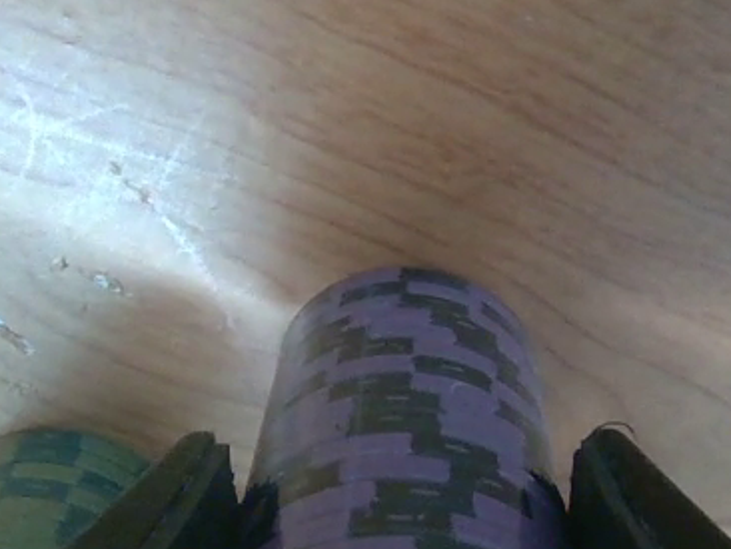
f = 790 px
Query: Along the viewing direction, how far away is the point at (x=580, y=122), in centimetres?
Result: 10.3 centimetres
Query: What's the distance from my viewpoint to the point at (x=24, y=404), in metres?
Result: 0.132 metres
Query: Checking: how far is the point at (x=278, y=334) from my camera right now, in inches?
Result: 4.8 inches
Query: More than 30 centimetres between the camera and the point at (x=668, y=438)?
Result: No
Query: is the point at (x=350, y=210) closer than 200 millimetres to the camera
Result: Yes
